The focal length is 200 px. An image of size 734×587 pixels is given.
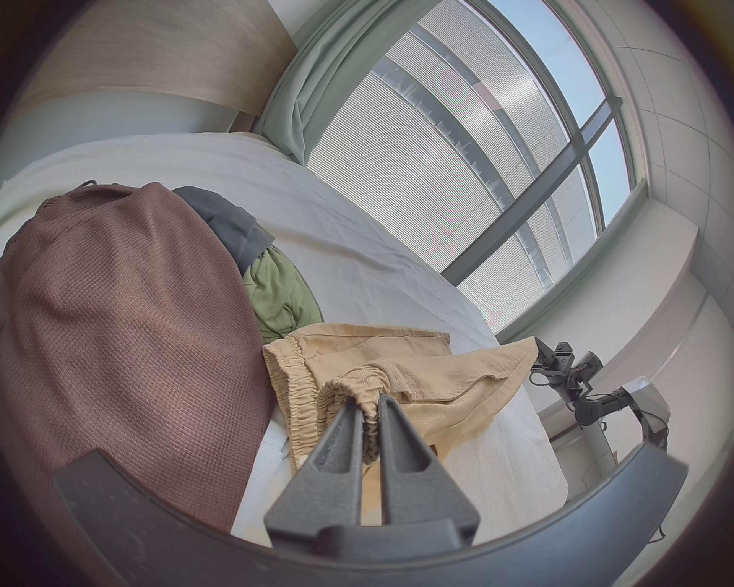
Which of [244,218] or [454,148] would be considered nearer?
[244,218]

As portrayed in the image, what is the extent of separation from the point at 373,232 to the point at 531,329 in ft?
6.358

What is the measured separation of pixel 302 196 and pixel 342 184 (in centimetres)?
60.6

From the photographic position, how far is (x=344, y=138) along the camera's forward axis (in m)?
0.867

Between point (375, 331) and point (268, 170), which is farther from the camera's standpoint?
point (268, 170)

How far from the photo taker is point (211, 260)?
0.493ft

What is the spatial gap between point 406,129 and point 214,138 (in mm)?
917

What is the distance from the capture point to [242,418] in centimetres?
11.2

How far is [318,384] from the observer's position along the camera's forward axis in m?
0.159

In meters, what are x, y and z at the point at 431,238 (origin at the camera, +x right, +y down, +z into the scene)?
(0.444, -0.383, 1.304)

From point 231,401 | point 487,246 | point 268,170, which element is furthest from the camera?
point 487,246

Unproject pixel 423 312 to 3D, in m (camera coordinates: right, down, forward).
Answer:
(0.157, 0.052, 0.541)

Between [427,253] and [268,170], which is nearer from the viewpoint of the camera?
[268,170]

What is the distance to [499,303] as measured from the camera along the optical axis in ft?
5.282

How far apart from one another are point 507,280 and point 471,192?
32.86 inches

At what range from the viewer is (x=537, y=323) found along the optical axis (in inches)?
63.24

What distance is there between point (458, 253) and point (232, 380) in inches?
61.16

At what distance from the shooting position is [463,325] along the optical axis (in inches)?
30.67

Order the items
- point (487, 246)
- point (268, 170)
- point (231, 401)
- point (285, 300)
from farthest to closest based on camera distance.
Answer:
point (487, 246)
point (268, 170)
point (285, 300)
point (231, 401)

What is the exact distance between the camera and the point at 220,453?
0.083 m

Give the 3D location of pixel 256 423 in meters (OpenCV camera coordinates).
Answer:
(-0.083, 0.097, 0.121)

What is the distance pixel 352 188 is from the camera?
105.3cm

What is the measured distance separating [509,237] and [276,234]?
1512mm
